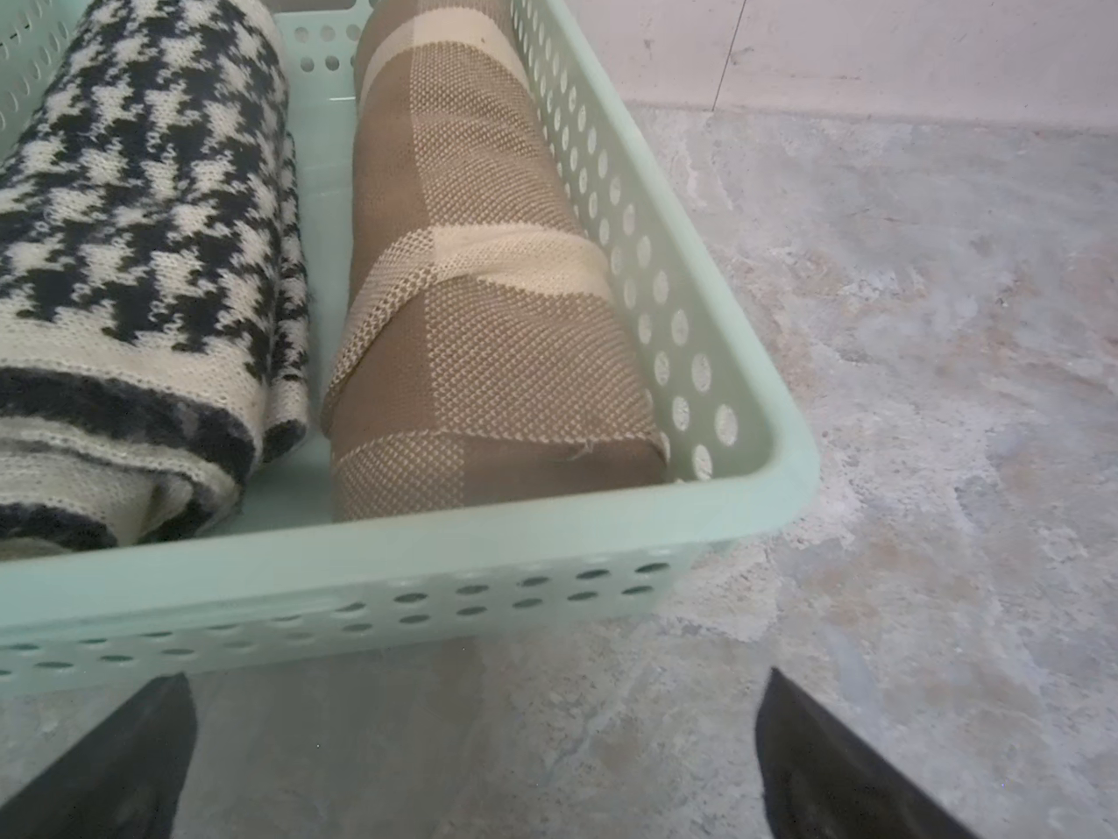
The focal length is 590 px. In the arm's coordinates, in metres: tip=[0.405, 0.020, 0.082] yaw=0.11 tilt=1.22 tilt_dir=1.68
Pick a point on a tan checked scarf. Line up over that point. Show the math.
Tan checked scarf: pixel (475, 219)
Spot straight below the gripper: (480, 776)
Offset right in the image ≈ -0.001 m
Offset up in the image ≈ 0.122 m
Image right, in the arm's axes = (cos(yaw), sin(yaw)) = (cos(0.11), sin(0.11)) = (0.994, 0.110)
Image up, in the arm's axes = (-sin(yaw), cos(yaw)) = (-0.110, 0.994)
Move = offset right × image right + offset up × image up = -0.001 × (0.994, 0.110) + 0.122 × (-0.110, 0.994) = (-0.014, 0.121) m
Goal = tip + move = (0.405, 0.020) + (-0.014, 0.121) = (0.391, 0.141) m
Distance to move = √((-0.014)² + 0.121²) = 0.122 m
Lined up before moving (within 0.02 m)? 0.122 ≥ 0.02, so no
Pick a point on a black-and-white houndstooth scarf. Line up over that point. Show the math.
Black-and-white houndstooth scarf: pixel (111, 210)
Spot straight below the gripper: (480, 776)
Offset right in the image ≈ -0.110 m
Offset up in the image ≈ 0.123 m
Image right, in the arm's axes = (cos(yaw), sin(yaw)) = (cos(0.11), sin(0.11)) = (0.994, 0.110)
Image up, in the arm's axes = (-sin(yaw), cos(yaw)) = (-0.110, 0.994)
Move = offset right × image right + offset up × image up = -0.110 × (0.994, 0.110) + 0.123 × (-0.110, 0.994) = (-0.123, 0.110) m
Goal = tip + move = (0.405, 0.020) + (-0.123, 0.110) = (0.282, 0.130) m
Distance to move = √((-0.123)² + 0.110²) = 0.165 m
Lined up before moving (within 0.02 m)? 0.165 ≥ 0.02, so no
